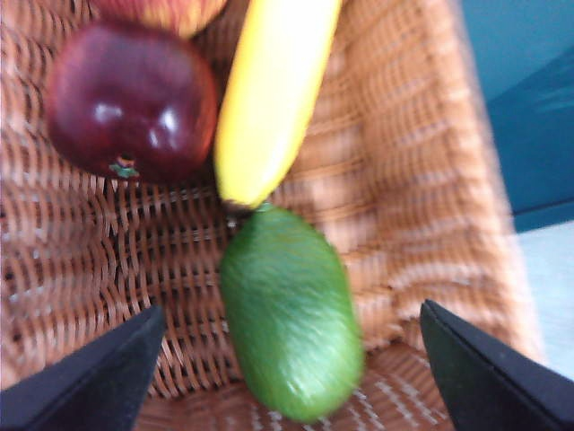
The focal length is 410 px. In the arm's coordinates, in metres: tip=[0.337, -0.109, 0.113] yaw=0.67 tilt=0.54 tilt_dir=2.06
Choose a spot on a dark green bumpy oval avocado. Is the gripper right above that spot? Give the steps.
Dark green bumpy oval avocado: pixel (292, 314)
Going straight down, the gripper lands at: (289, 309)
Error right in the picture ≈ 0.001 m
Error up in the picture ≈ -0.002 m
Picture right, in the arm's axes = (cos(yaw), sin(yaw)) = (cos(0.67), sin(0.67)) = (0.784, 0.621)
Picture up, in the arm's axes = (-sin(yaw), cos(yaw)) = (-0.621, 0.784)
Move = error right * picture right + error up * picture up = 0.001 * (0.784, 0.621) + (-0.002) * (-0.621, 0.784) = (0.002, -0.001) m
Target = tip + move = (0.337, -0.109) + (0.002, -0.001) = (0.339, -0.110) m
Length of the move = sqrt(0.002^2 + (-0.001)^2) = 0.002 m
Lined up (within 0.02 m)? 0.002 < 0.02, so yes
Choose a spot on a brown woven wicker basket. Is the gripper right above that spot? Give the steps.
Brown woven wicker basket: pixel (404, 180)
Going straight down, the gripper lands at: (289, 309)
Error right in the picture ≈ 0.057 m
Error up in the picture ≈ 0.057 m
Picture right, in the arm's axes = (cos(yaw), sin(yaw)) = (cos(0.67), sin(0.67)) = (0.784, 0.621)
Picture up, in the arm's axes = (-sin(yaw), cos(yaw)) = (-0.621, 0.784)
Move = error right * picture right + error up * picture up = 0.057 * (0.784, 0.621) + 0.057 * (-0.621, 0.784) = (0.009, 0.080) m
Target = tip + move = (0.337, -0.109) + (0.009, 0.080) = (0.346, -0.029) m
Length of the move = sqrt(0.009^2 + 0.080^2) = 0.081 m
Lined up (within 0.02 m)? 0.081 >= 0.02, so no
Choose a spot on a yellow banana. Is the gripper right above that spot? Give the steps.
Yellow banana: pixel (270, 99)
Going straight down, the gripper lands at: (289, 309)
Error right in the picture ≈ -0.007 m
Error up in the picture ≈ 0.085 m
Picture right, in the arm's axes = (cos(yaw), sin(yaw)) = (cos(0.67), sin(0.67)) = (0.784, 0.621)
Picture up, in the arm's axes = (-sin(yaw), cos(yaw)) = (-0.621, 0.784)
Move = error right * picture right + error up * picture up = -0.007 * (0.784, 0.621) + 0.085 * (-0.621, 0.784) = (-0.058, 0.062) m
Target = tip + move = (0.337, -0.109) + (-0.058, 0.062) = (0.279, -0.047) m
Length of the move = sqrt((-0.058)^2 + 0.062^2) = 0.085 m
Lined up (within 0.02 m)? 0.085 >= 0.02, so no
